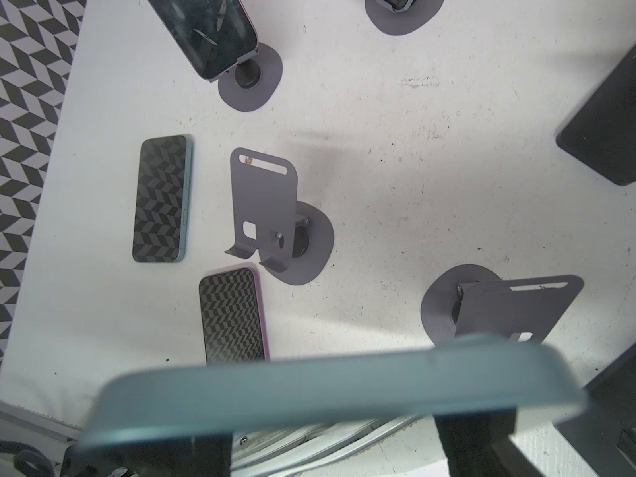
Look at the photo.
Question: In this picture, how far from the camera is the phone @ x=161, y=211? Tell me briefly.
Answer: Estimated at 33.6 centimetres.

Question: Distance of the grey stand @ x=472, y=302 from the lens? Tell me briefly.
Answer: Around 15.5 centimetres.

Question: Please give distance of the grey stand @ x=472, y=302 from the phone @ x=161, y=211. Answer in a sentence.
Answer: My estimate is 35.0 centimetres.

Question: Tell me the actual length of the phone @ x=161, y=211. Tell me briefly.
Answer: Roughly 15.2 centimetres.

